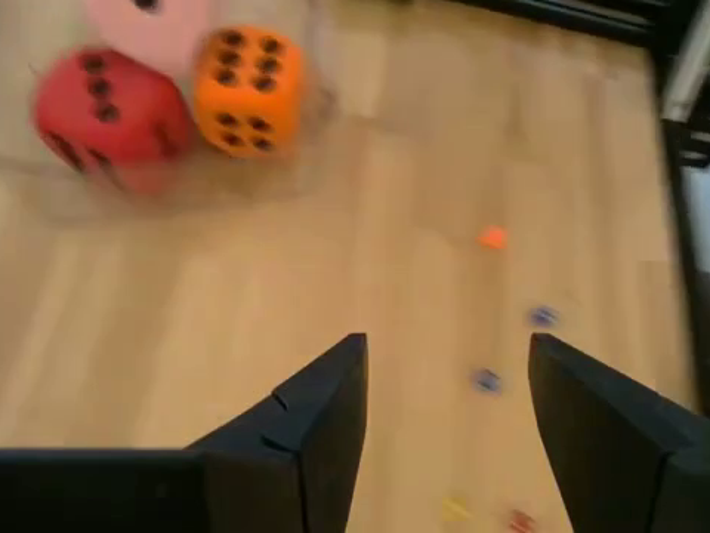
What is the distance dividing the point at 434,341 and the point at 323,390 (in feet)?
1.184

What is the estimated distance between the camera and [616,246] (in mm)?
456

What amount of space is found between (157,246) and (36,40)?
24.5 centimetres

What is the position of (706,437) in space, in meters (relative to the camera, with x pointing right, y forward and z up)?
(0.046, 0.058, -0.022)

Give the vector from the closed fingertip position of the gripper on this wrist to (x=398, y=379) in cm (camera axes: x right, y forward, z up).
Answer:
(1.8, 29.9, -7.7)

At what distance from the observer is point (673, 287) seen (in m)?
0.445

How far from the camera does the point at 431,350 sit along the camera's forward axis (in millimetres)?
425

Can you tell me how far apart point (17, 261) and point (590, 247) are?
1.664 ft

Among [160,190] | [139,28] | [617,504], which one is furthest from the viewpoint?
[160,190]

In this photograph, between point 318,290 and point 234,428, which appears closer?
point 234,428

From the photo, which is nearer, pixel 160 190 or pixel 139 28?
pixel 139 28

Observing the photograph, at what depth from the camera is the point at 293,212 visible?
1.470 ft

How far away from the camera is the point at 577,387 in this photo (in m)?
0.078

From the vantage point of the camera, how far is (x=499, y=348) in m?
0.410

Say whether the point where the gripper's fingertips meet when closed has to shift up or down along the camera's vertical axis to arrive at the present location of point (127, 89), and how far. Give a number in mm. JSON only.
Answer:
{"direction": "up", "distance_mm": 151}

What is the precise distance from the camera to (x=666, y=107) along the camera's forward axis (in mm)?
531

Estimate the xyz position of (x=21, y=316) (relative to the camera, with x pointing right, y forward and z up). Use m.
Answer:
(-0.258, 0.395, -0.039)

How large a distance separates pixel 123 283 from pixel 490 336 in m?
0.314

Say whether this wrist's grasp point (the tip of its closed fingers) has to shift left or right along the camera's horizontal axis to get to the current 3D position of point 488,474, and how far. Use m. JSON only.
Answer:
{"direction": "right", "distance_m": 0.092}

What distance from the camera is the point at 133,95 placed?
371 mm

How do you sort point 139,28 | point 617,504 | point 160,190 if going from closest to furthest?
point 617,504 < point 139,28 < point 160,190

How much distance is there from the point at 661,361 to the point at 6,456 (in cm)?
49.4

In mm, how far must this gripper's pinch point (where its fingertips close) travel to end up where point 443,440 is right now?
320

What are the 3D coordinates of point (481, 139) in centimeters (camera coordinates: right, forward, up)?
(13.2, 49.0, 13.2)

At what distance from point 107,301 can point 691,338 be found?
1.720 feet

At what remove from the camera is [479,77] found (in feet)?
1.709
